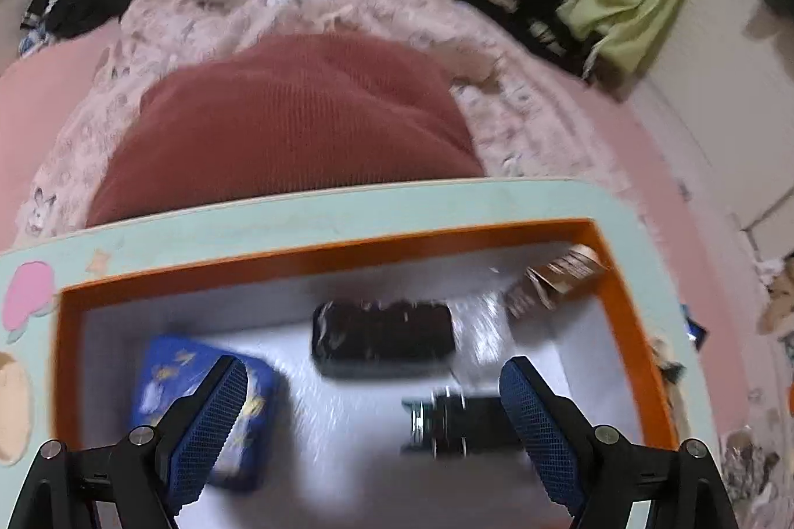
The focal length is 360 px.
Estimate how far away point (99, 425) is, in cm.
11.2
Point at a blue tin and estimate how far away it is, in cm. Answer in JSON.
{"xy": [256, 425], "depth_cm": 13.3}
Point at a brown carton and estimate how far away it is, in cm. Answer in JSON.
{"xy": [559, 277], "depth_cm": 14.6}
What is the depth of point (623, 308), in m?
0.137
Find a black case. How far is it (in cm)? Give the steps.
Pixel: (385, 341)
Edges: (311, 340), (455, 340)
Apparent size = 455 - 311 = 144 px
Real size ≈ 6.4 cm
Depth = focal length · real size / apparent size = 360 · 6.4 / 144 = 16.0 cm
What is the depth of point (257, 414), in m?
0.135
